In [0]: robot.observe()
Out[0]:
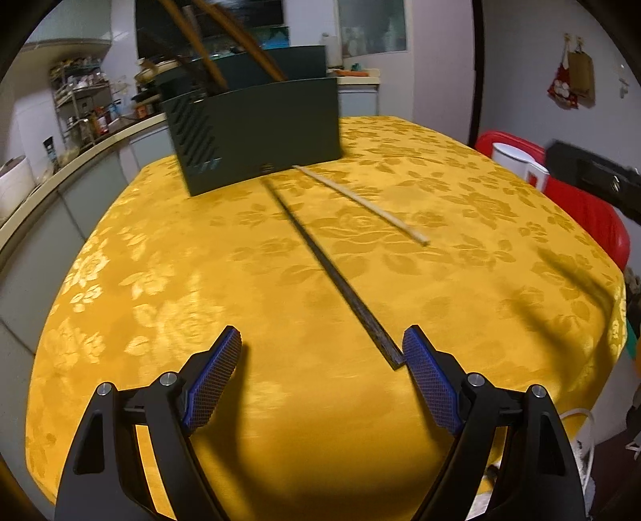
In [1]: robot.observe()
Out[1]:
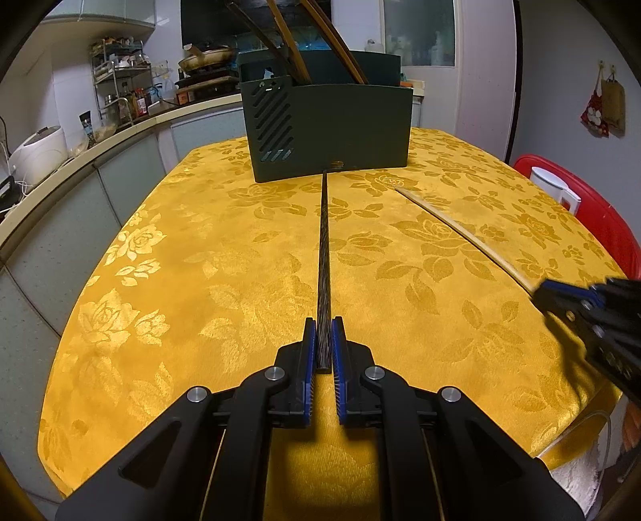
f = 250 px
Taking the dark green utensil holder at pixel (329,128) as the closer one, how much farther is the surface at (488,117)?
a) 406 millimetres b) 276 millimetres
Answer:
a)
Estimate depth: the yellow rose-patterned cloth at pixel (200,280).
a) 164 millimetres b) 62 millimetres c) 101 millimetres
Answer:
a)
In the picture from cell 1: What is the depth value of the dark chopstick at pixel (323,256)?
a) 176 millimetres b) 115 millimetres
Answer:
a)
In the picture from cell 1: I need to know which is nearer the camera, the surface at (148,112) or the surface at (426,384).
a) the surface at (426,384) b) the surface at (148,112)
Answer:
a)
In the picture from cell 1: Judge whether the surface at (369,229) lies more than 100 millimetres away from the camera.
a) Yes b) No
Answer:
a)
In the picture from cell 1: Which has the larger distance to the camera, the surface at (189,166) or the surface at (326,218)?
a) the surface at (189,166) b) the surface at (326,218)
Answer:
a)
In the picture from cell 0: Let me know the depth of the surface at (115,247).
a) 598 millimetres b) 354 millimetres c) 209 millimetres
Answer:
c)
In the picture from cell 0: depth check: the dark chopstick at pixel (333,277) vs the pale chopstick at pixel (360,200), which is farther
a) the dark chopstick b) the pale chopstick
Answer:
b)
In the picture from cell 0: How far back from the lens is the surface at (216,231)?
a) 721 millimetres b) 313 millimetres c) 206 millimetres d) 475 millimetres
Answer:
c)
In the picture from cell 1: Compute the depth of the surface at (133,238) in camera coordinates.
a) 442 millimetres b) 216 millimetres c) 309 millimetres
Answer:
b)
